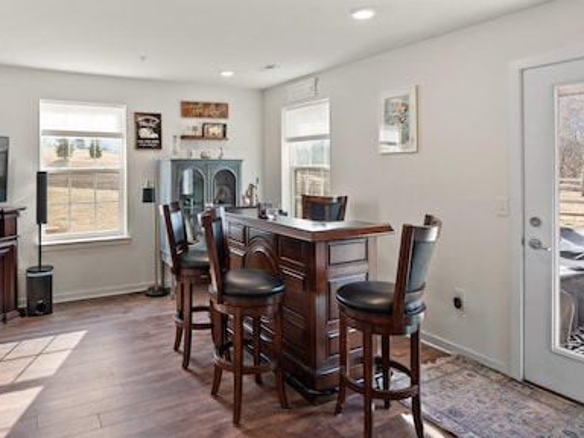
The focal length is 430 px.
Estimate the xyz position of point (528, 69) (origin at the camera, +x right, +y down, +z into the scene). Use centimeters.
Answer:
(152, -99, 307)

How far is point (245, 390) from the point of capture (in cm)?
289

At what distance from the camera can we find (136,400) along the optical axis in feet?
8.71

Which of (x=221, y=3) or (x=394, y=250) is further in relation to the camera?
(x=394, y=250)

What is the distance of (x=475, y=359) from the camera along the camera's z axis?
3.55m

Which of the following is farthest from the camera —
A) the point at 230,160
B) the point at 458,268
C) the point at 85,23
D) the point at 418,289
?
the point at 230,160

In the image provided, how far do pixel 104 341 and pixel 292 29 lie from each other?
2947 millimetres

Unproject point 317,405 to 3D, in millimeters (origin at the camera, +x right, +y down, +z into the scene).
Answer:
(130, 1115, 2750)

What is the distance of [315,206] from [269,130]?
1863 millimetres

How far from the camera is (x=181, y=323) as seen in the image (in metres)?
3.26

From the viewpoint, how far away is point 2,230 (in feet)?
12.2

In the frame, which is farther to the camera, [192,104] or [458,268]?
[192,104]

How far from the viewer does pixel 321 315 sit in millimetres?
2717

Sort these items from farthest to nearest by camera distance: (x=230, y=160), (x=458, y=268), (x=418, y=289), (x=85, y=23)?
(x=230, y=160), (x=458, y=268), (x=85, y=23), (x=418, y=289)

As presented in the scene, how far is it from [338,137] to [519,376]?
254cm

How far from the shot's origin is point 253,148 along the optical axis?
5.78 metres

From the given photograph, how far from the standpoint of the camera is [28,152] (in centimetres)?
415

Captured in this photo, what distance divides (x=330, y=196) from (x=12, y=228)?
3161mm

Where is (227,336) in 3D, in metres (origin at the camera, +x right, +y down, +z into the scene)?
(-0.52, 0.92, 3.42)

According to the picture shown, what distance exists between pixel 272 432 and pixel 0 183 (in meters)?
3.36

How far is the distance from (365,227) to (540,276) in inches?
49.2

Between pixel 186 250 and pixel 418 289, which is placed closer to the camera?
pixel 418 289

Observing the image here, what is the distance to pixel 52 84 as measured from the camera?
4236mm
